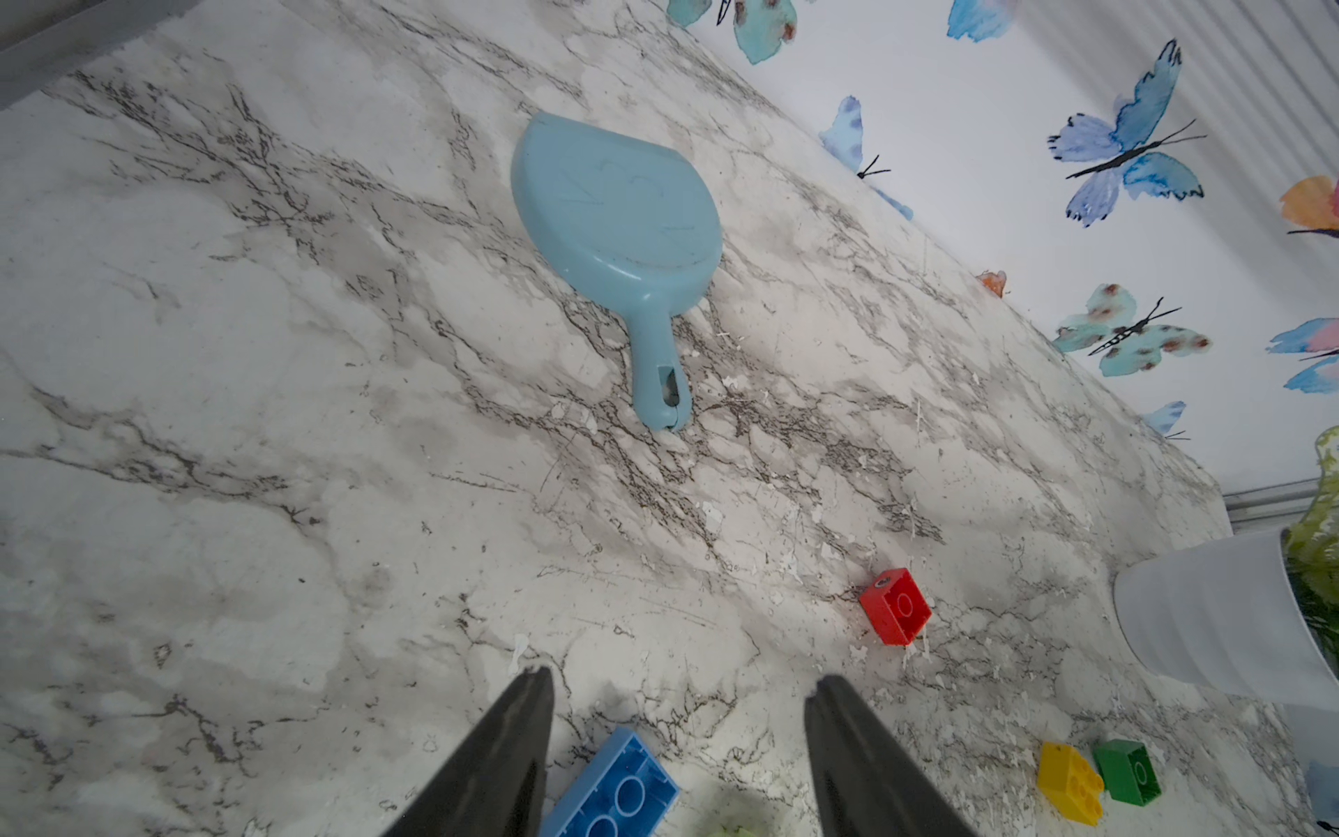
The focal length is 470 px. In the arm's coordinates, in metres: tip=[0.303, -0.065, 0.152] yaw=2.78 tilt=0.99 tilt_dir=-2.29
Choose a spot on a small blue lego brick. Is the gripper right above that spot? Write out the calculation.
Small blue lego brick: pixel (621, 797)
Where the gripper would land: (530, 673)
Gap right in the picture ≈ 0.040 m
Gap up in the picture ≈ -0.044 m
Picture right, in the arm's axes = (cos(yaw), sin(yaw)) = (cos(2.78), sin(2.78)) = (-0.935, 0.354)
Picture up, in the arm's axes = (-sin(yaw), cos(yaw)) = (-0.354, -0.935)
Move = gap right × picture right + gap up × picture up = 0.040 × (-0.935, 0.354) + (-0.044) × (-0.354, -0.935) = (-0.022, 0.055) m
Goal = tip + move = (0.303, -0.065) + (-0.022, 0.055) = (0.281, -0.010) m
Length of the move = √((-0.022)² + 0.055²) = 0.059 m
Lined up (within 0.02 m)? 0.059 ≥ 0.02, so no
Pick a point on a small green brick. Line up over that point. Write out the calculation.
Small green brick: pixel (1123, 757)
Where the gripper would land: (530, 673)
Gap right in the picture ≈ 0.423 m
Gap up in the picture ≈ -0.058 m
Picture right, in the arm's axes = (cos(yaw), sin(yaw)) = (cos(2.78), sin(2.78)) = (-0.935, 0.354)
Picture up, in the arm's axes = (-sin(yaw), cos(yaw)) = (-0.354, -0.935)
Move = gap right × picture right + gap up × picture up = 0.423 × (-0.935, 0.354) + (-0.058) × (-0.354, -0.935) = (-0.375, 0.204) m
Goal = tip + move = (0.303, -0.065) + (-0.375, 0.204) = (-0.072, 0.139) m
Length of the move = √((-0.375)² + 0.204²) = 0.427 m
Lined up to begin with (within 0.02 m)? 0.427 ≥ 0.02, so no
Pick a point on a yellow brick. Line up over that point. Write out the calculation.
Yellow brick: pixel (1071, 786)
Where the gripper would land: (530, 673)
Gap right in the picture ≈ 0.352 m
Gap up in the picture ≈ -0.069 m
Picture right, in the arm's axes = (cos(yaw), sin(yaw)) = (cos(2.78), sin(2.78)) = (-0.935, 0.354)
Picture up, in the arm's axes = (-sin(yaw), cos(yaw)) = (-0.354, -0.935)
Move = gap right × picture right + gap up × picture up = 0.352 × (-0.935, 0.354) + (-0.069) × (-0.354, -0.935) = (-0.305, 0.189) m
Goal = tip + move = (0.303, -0.065) + (-0.305, 0.189) = (-0.002, 0.124) m
Length of the move = √((-0.305)² + 0.189²) = 0.359 m
Lined up to begin with (within 0.02 m)? 0.359 ≥ 0.02, so no
